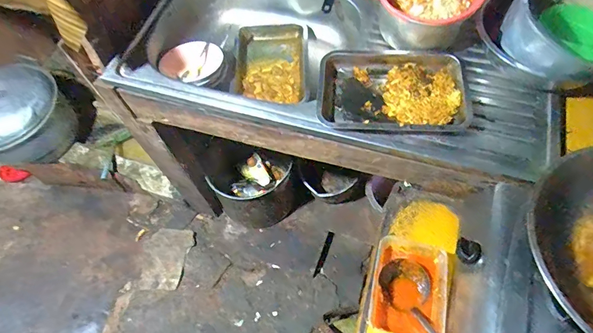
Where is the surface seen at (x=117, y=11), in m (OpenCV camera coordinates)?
(-0.392, -0.341, 0.814)

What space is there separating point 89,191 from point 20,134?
335mm

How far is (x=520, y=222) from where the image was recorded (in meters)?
0.595

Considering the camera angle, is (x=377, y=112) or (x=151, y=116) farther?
(x=151, y=116)

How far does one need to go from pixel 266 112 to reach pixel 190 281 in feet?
2.839

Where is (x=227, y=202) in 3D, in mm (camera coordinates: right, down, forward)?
(-278, 147, 1500)

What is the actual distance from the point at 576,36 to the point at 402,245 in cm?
49.4

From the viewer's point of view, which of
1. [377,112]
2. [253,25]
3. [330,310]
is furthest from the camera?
[330,310]

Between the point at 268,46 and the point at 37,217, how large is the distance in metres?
1.153

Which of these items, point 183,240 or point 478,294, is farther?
point 183,240

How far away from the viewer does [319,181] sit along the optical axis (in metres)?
1.536

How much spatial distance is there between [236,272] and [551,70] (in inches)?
46.03

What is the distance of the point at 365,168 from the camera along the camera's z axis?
867 millimetres

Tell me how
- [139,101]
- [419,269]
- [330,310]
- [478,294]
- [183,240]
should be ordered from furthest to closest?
[183,240] > [330,310] > [139,101] > [419,269] > [478,294]

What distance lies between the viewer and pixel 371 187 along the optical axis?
4.251ft

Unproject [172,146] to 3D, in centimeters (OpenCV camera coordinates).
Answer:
(-37.7, -6.0, 112.8)

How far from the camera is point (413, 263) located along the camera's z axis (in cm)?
68.9

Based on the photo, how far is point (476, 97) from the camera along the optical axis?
30.69 inches

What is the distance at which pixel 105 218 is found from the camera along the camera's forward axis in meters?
1.512

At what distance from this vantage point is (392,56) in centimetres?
81.6

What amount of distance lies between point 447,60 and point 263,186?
0.934 metres

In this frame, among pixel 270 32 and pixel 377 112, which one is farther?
pixel 270 32

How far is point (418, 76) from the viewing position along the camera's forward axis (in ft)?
2.579
